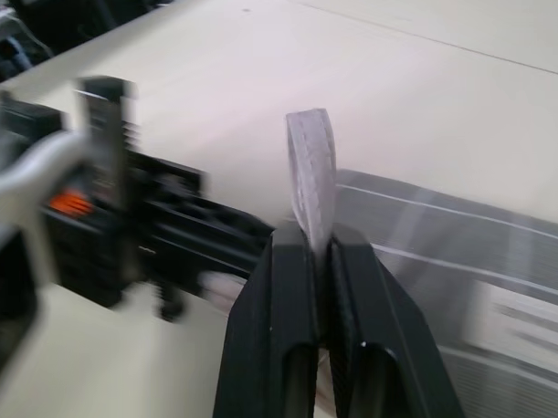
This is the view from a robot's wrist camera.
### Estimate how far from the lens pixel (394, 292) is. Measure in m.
About 0.067m

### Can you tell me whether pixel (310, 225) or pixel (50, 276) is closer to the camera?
Pixel (310, 225)

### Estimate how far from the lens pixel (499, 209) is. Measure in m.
About 0.169m

